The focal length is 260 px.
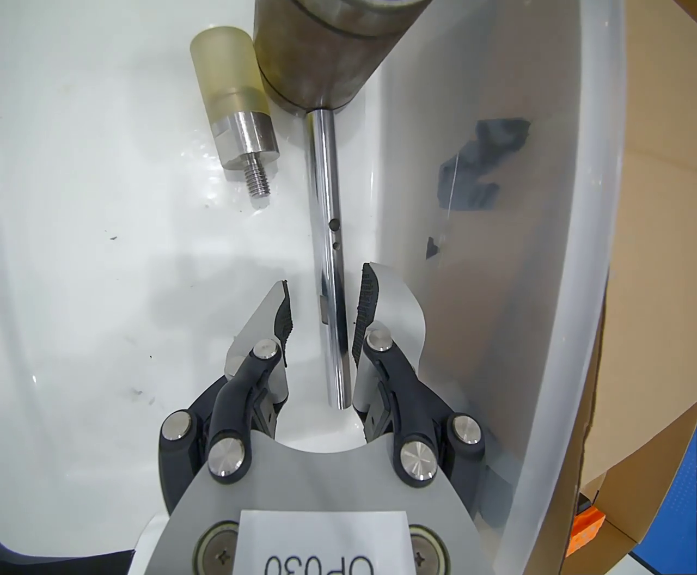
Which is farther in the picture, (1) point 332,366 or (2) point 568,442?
(1) point 332,366

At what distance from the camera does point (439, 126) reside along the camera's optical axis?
3.84 inches

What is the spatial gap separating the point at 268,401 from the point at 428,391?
0.049m

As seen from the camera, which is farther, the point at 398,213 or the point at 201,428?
the point at 398,213

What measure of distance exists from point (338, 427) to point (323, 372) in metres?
0.039

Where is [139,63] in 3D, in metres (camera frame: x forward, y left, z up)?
(0.104, 0.082, 0.091)

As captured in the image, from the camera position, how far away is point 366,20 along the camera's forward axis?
6.3 centimetres

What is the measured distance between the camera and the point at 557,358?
0.061m

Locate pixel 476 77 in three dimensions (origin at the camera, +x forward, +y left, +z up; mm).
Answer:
(79, -45, 64)

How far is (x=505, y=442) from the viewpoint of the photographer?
76mm

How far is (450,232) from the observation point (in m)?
0.098

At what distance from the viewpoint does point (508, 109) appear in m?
0.070

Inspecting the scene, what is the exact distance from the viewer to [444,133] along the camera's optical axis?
0.096 m

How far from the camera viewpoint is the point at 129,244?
0.114 m

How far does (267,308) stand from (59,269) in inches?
3.63

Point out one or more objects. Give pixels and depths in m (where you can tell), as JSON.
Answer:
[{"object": "polished shaft", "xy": [325, 217], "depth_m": 0.123}, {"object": "clear tray", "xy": [543, 217]}]

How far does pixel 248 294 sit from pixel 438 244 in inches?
3.56
